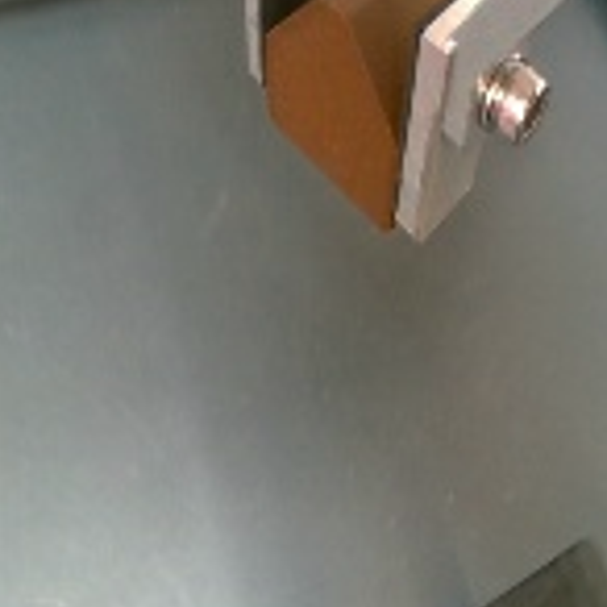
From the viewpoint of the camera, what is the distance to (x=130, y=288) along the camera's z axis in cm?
20.1

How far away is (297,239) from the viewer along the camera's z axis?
8.29 inches

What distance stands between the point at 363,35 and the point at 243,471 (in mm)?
95

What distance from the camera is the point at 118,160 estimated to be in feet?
0.728

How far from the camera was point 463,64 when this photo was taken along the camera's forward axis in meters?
0.104

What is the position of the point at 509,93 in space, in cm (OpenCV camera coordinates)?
(3.4, -2.6, 10.4)

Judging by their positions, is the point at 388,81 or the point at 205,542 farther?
the point at 205,542

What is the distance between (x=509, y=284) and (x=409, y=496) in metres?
0.063

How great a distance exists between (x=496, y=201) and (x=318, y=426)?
3.43 inches

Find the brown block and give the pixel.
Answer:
(347, 64)

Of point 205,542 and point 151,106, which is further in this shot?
point 151,106

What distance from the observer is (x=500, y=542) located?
17.3 centimetres

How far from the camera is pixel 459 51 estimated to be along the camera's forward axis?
0.338 ft

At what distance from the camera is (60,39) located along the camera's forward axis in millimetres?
245

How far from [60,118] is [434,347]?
0.143 metres

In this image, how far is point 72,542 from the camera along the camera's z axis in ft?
0.559

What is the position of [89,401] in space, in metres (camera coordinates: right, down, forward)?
(-0.060, 0.021, 0.186)
